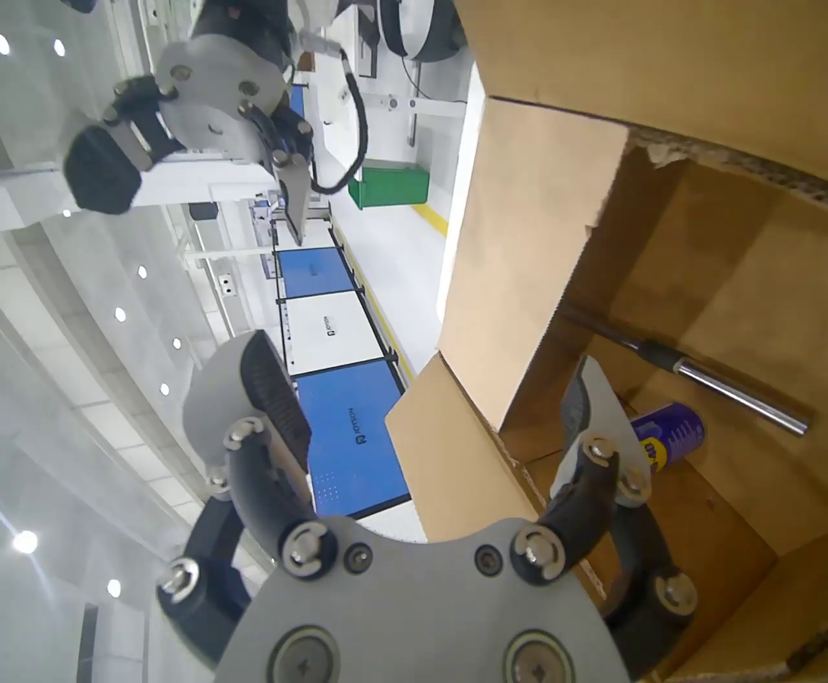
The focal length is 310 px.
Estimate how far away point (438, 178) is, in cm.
183.9
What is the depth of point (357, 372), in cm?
311.4
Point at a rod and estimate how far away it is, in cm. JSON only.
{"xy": [739, 390], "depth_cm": 20.9}
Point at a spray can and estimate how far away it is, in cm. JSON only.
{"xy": [666, 436], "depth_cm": 23.3}
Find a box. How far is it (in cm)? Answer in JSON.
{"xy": [530, 259], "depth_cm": 19.4}
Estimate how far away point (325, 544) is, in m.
0.06
